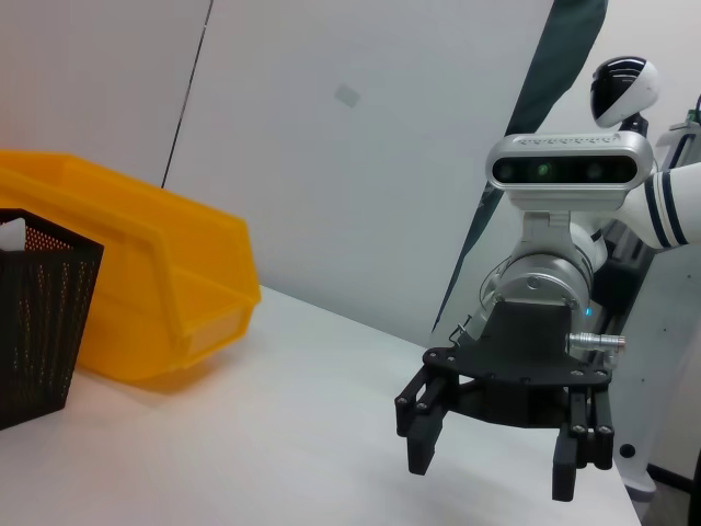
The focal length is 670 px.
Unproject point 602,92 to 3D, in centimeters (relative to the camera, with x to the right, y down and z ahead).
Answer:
(75.3, -50.3, 195.4)

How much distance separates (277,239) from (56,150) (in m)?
0.30

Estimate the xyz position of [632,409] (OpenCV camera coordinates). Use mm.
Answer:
(868, 431, 2022)

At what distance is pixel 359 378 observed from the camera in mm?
647

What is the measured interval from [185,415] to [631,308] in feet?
5.83

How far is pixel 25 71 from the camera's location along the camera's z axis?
851mm

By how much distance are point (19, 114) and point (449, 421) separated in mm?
659

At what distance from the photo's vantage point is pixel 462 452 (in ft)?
1.83

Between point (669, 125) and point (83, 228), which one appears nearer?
point (83, 228)

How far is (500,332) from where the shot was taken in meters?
0.41

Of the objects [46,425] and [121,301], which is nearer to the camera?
[46,425]

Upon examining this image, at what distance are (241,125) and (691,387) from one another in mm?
1972

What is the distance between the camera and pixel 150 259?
1.470 ft

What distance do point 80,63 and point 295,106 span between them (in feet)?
0.90

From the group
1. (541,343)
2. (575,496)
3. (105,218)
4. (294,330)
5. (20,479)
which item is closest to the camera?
(20,479)

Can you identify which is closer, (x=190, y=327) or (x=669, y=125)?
(x=190, y=327)

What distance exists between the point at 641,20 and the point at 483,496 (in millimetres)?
2227

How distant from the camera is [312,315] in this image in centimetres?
80.1

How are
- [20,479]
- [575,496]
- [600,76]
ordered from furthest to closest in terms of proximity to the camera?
[600,76]
[575,496]
[20,479]

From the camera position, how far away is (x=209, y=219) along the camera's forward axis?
22.50 inches

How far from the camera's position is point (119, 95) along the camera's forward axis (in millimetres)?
854

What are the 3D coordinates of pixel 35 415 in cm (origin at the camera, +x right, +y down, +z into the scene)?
(-18.4, 9.0, 40.4)

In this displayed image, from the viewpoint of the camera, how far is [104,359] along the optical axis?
0.48 m
